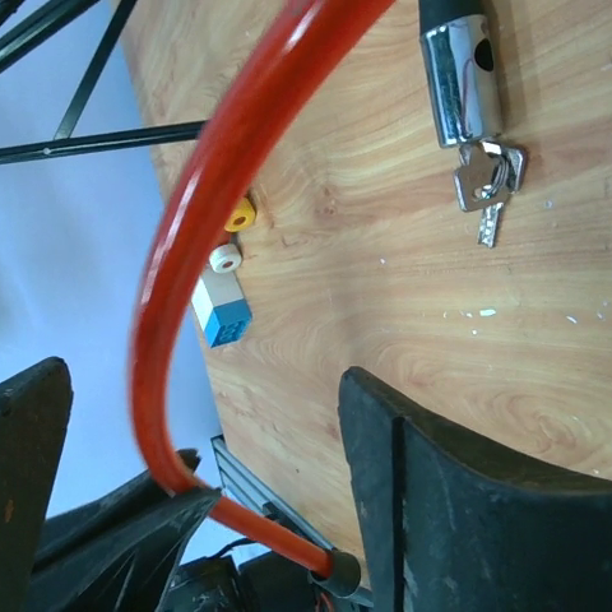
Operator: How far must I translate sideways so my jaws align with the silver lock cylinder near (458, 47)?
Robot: Right: 0.082 meters.
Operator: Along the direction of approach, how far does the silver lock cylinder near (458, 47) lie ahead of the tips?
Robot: About 0.098 meters.
